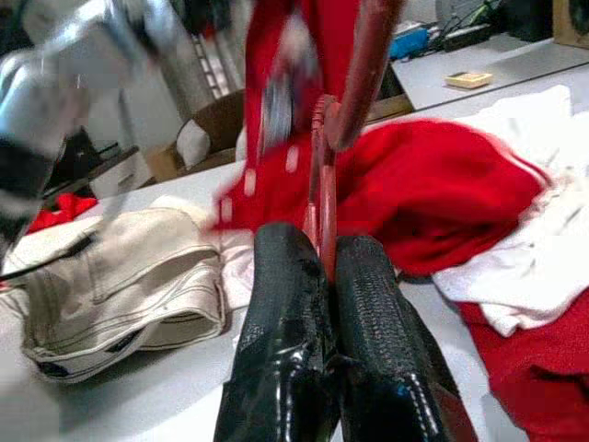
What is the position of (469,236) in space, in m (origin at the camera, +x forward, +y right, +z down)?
(0.291, 0.140, 0.012)

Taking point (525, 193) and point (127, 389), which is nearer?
point (525, 193)

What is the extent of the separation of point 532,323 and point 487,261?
0.162 ft

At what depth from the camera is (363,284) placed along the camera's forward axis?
0.230 ft

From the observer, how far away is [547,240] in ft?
0.885

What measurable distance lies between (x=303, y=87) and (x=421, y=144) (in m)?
0.105

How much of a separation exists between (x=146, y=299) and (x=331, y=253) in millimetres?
346

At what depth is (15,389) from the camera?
0.379 meters

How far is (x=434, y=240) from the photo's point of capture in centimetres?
30.0

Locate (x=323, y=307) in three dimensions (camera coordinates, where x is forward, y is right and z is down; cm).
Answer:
(6.5, 0.6, 1.5)

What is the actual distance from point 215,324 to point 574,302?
289 millimetres

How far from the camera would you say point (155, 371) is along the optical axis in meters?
0.332

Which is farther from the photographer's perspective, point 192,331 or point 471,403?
point 192,331

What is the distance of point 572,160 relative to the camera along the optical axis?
0.948ft

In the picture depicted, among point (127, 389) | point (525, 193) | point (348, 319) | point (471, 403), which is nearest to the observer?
point (348, 319)

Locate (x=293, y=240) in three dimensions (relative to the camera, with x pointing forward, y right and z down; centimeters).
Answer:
(8.1, 0.0, 0.4)

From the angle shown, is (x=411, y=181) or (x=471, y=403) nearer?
(x=471, y=403)

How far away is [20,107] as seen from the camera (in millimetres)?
267

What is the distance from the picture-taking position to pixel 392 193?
284mm

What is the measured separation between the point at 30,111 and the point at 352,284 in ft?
0.986

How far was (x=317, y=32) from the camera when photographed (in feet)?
0.920

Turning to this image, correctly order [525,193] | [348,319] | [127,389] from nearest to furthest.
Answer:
[348,319] < [525,193] < [127,389]

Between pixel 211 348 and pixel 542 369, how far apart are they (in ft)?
0.824
